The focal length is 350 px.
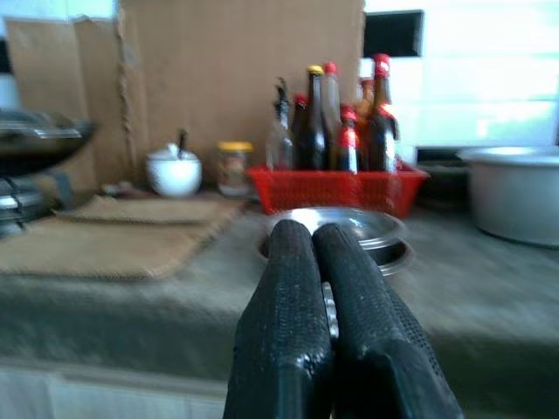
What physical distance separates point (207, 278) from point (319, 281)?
0.324m

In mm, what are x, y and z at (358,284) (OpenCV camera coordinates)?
(15, 15, 68)

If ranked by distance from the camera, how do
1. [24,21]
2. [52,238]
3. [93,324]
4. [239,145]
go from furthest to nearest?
1. [24,21]
2. [239,145]
3. [52,238]
4. [93,324]

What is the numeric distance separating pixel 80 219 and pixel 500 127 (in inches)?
33.52

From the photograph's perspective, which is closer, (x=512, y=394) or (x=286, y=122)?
(x=512, y=394)

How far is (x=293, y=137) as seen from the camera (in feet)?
2.127

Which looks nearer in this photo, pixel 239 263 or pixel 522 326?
pixel 522 326

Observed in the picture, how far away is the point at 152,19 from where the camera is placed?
0.819m

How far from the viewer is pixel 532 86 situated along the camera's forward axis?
74.1cm

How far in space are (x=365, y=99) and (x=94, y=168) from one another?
0.700 m

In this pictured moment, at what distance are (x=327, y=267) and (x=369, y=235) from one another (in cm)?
36.9

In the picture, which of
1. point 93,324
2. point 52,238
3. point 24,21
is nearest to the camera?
point 93,324

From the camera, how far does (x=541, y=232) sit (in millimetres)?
462

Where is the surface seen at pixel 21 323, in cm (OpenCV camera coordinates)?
(-25.8, 11.8, 35.3)

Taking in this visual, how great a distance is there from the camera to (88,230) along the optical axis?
533 mm

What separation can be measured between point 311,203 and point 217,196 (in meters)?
0.243

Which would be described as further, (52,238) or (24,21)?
(24,21)

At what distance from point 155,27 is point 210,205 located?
1.547 ft

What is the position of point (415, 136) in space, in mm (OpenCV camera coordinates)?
(305, -155, 795)

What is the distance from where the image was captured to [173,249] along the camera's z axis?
0.449 metres

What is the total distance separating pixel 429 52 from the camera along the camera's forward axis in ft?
2.479

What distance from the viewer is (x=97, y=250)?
0.446 meters

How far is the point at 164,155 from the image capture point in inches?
30.53
